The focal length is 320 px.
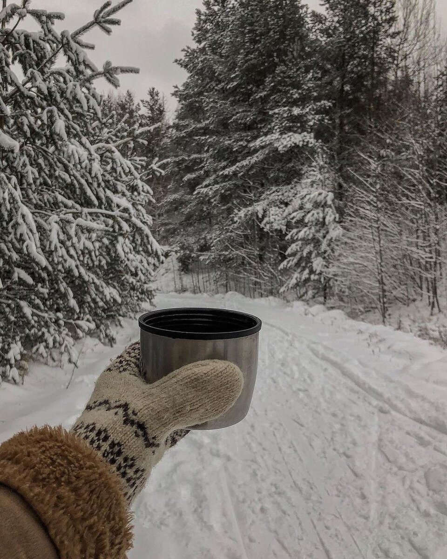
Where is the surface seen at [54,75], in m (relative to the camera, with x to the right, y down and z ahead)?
(-1.58, -1.90, 2.96)

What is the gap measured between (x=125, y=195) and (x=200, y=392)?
16.6ft

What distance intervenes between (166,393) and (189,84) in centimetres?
1462

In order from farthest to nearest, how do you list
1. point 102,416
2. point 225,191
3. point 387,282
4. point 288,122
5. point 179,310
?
point 225,191 → point 288,122 → point 387,282 → point 179,310 → point 102,416

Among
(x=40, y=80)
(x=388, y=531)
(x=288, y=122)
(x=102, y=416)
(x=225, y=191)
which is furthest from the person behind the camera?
(x=225, y=191)

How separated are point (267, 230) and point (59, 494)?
965cm

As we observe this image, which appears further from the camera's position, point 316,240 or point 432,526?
point 316,240

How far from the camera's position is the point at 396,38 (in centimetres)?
1048

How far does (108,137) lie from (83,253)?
10.6ft

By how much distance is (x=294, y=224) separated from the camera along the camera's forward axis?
9664mm

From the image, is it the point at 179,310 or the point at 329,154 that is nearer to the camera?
the point at 179,310

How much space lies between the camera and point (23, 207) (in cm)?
257

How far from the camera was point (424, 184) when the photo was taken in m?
7.35

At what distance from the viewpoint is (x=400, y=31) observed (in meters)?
10.2

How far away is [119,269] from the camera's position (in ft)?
15.7

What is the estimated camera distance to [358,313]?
8.38 meters

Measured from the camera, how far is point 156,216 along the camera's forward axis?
53.3ft

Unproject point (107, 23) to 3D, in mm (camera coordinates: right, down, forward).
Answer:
(-992, -2194, 2719)

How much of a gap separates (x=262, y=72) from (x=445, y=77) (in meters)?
5.45

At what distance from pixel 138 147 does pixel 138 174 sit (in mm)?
4148

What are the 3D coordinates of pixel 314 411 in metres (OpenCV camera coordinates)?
(0.88, 1.26, 3.04)

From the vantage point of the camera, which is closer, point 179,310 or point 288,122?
point 179,310

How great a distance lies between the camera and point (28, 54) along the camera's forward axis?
2.81 m
